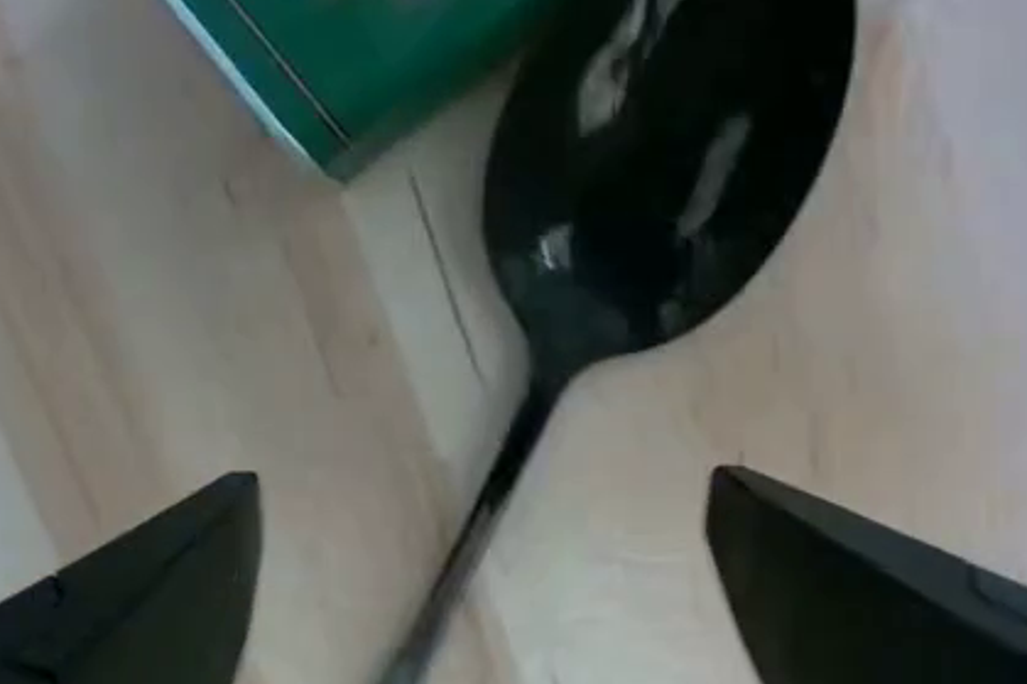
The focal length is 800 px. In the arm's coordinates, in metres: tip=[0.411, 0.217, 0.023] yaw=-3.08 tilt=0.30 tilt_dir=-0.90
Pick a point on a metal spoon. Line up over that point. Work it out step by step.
Metal spoon: at (677, 123)
Going straight down, the gripper lands at: (516, 473)
Gap right in the image ≈ 0.022 m
Gap up in the image ≈ 0.053 m
Image right, in the arm's axes = (cos(yaw), sin(yaw)) = (cos(-3.08), sin(-3.08)) = (-0.998, -0.062)
Image up, in the arm's axes = (-sin(yaw), cos(yaw)) = (0.062, -0.998)
Move = gap right · image right + gap up · image up = 0.022 · (-0.998, -0.062) + 0.053 · (0.062, -0.998) = (-0.019, -0.054) m
New position = tip + move = (0.411, 0.217) + (-0.019, -0.054) = (0.392, 0.163) m
Length of the move = √((-0.019)² + (-0.054)²) = 0.057 m
Lined up already (within 0.02 m)? 0.057 ≥ 0.02, so no
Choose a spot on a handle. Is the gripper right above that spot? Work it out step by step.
Handle: at (457, 582)
Going straight down, the gripper lands at: (516, 473)
Gap right in the image ≈ -0.010 m
Gap up in the image ≈ -0.019 m
Image right, in the arm's axes = (cos(yaw), sin(yaw)) = (cos(-3.08), sin(-3.08)) = (-0.998, -0.062)
Image up, in the arm's axes = (-sin(yaw), cos(yaw)) = (0.062, -0.998)
Move = gap right · image right + gap up · image up = -0.010 · (-0.998, -0.062) + (-0.019) · (0.062, -0.998) = (0.009, 0.020) m
New position = tip + move = (0.411, 0.217) + (0.009, 0.020) = (0.420, 0.237) m
Length of the move = √(0.009² + 0.020²) = 0.022 m
Lined up (within 0.02 m)? 0.022 ≥ 0.02, so no
